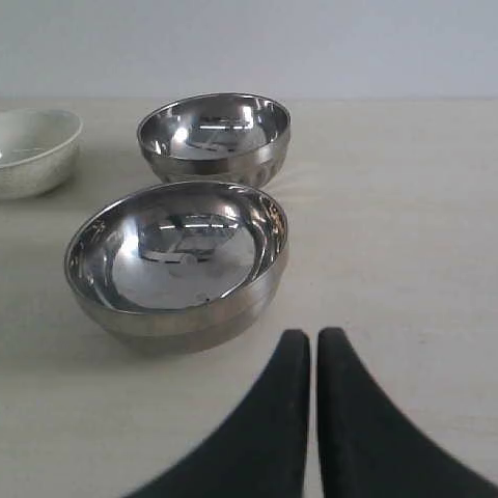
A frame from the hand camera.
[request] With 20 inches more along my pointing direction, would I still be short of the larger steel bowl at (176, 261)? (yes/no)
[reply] no
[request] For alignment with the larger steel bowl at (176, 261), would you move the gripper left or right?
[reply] left
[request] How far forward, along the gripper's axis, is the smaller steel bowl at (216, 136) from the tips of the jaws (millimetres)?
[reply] approx. 392 millimetres
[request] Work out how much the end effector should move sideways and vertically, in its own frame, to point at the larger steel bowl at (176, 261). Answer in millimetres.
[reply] 103 millimetres to the left and 88 millimetres down
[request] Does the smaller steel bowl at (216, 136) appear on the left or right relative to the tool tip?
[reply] left
